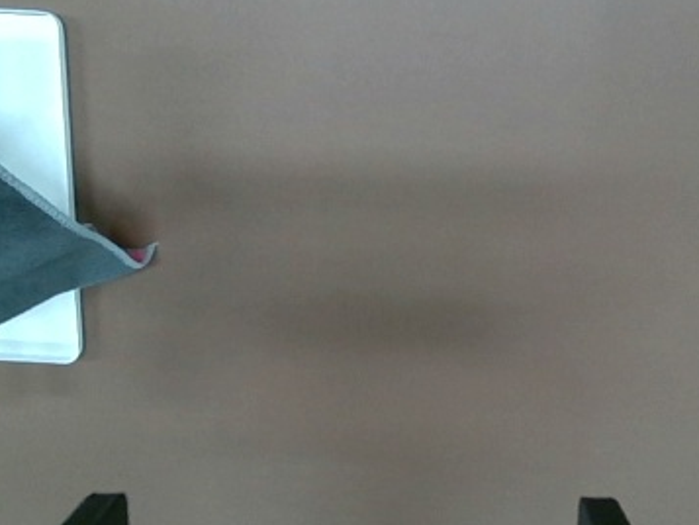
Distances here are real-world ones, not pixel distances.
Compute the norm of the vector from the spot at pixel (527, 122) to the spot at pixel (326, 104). Roughly 13.2 centimetres in a straight line.
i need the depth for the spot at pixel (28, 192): Depth: 42.1 centimetres.
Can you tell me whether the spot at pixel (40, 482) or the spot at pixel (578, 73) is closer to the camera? The spot at pixel (578, 73) is in front.
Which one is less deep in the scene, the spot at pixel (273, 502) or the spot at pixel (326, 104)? It's the spot at pixel (326, 104).
